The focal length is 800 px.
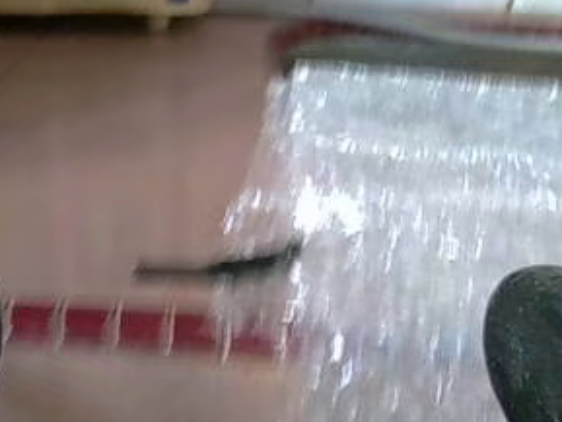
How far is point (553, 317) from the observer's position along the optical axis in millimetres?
91

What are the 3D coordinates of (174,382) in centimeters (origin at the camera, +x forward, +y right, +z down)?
(26.8, -3.8, 6.0)

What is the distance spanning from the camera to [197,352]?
0.269 meters

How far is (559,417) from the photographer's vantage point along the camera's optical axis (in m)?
0.086

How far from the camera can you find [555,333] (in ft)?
0.293

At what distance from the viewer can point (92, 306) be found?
282 millimetres

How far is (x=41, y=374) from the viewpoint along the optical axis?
0.879 ft

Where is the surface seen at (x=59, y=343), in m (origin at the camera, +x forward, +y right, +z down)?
(0.268, -0.079, 0.047)

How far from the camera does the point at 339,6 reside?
2.559ft

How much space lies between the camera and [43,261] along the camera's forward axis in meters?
0.309

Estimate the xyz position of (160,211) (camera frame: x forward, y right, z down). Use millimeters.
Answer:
(354, -56, 0)

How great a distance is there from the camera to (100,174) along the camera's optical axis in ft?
1.270

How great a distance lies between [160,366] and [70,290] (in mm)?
50
